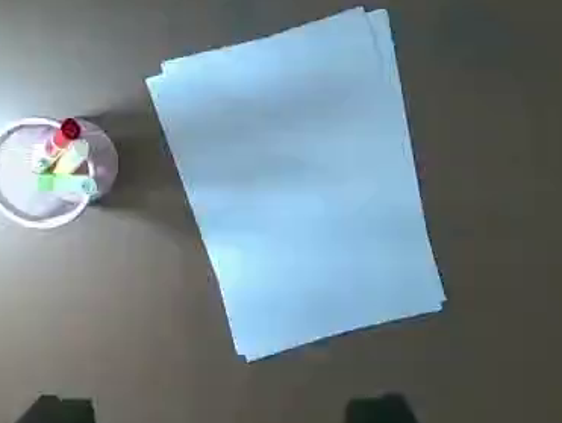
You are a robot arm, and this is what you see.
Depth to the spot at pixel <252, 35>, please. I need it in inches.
21.4 inches
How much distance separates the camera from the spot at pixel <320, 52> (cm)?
54.9 centimeters
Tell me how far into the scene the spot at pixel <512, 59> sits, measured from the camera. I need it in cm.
56.0 centimeters
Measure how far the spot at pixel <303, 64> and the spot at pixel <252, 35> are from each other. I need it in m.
0.054 meters
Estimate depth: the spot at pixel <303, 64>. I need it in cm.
55.0 centimeters
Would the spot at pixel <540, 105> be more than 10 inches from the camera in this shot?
yes
